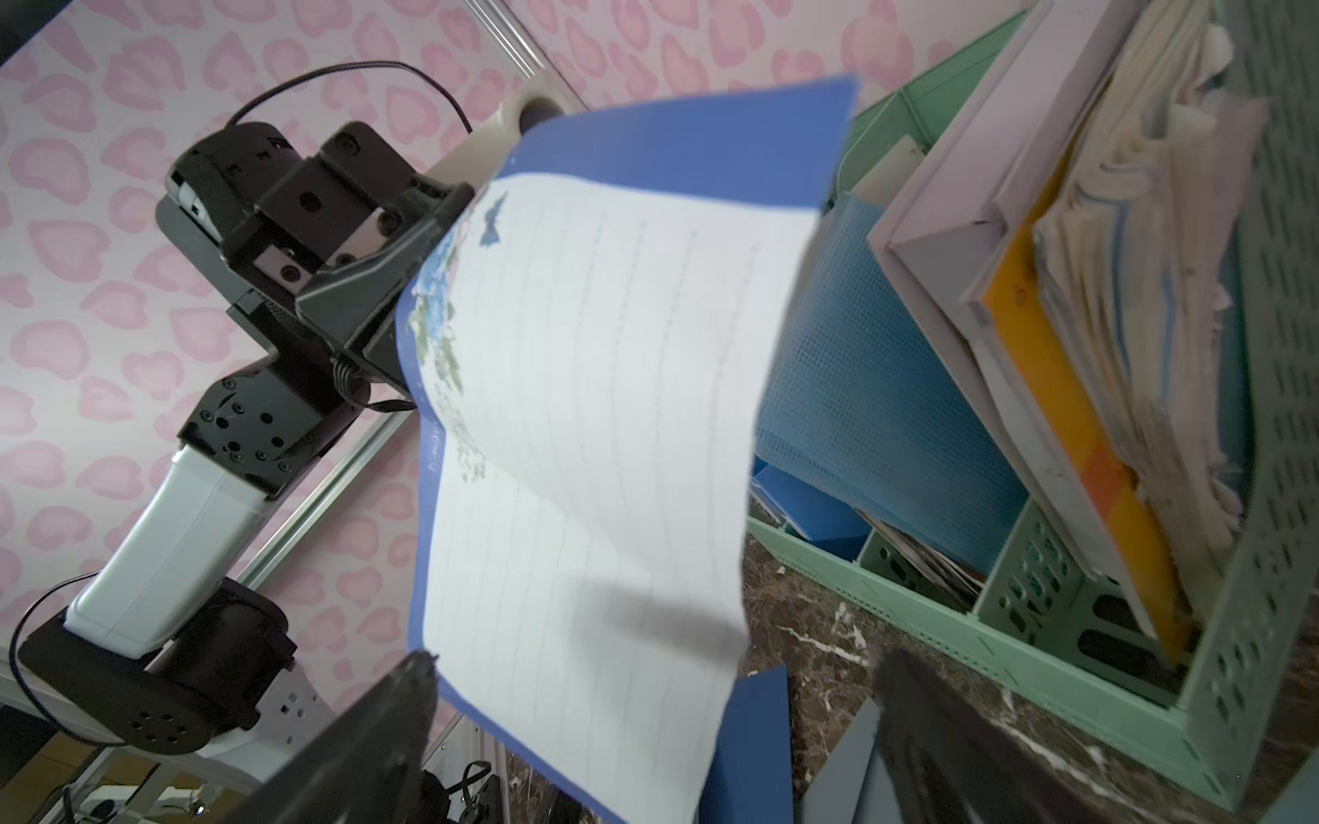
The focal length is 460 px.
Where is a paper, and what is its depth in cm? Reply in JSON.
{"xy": [592, 427], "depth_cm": 7.6}
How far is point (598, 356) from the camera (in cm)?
7.1
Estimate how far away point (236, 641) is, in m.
0.351
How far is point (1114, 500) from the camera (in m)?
0.199
